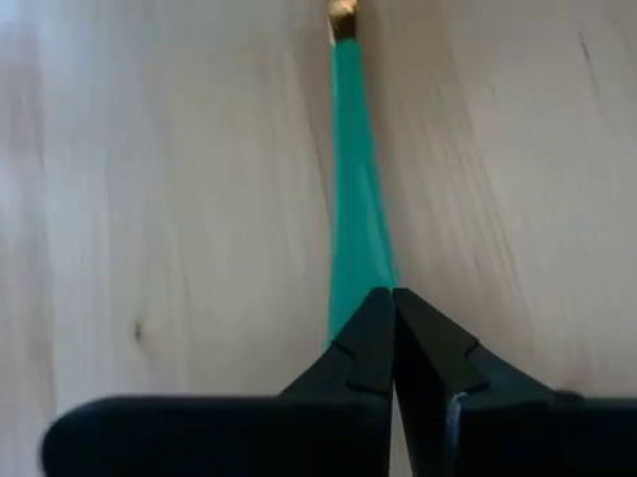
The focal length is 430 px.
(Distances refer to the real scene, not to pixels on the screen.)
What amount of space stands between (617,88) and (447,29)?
5.2 cm

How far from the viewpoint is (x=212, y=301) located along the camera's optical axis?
0.432 ft

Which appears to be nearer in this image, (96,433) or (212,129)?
(96,433)

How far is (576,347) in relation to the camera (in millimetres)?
106

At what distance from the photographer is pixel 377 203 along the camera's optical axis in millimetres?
121

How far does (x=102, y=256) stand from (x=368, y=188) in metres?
0.088

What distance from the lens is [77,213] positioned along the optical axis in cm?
14.9

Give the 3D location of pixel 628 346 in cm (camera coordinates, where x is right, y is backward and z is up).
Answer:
(7.9, -10.3, -2.7)

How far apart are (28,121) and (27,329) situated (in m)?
0.073

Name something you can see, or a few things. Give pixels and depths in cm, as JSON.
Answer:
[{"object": "green handle", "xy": [357, 284], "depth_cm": 11.8}]

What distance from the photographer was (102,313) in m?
0.140

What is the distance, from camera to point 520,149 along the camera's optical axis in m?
0.118

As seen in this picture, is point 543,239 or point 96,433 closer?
point 96,433

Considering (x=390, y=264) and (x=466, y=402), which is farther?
(x=390, y=264)

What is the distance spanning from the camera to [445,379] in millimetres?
63

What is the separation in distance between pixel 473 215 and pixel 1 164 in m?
0.161

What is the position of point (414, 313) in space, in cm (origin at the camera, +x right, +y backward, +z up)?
(2.0, -8.7, -1.5)

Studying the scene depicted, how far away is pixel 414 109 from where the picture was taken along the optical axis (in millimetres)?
127
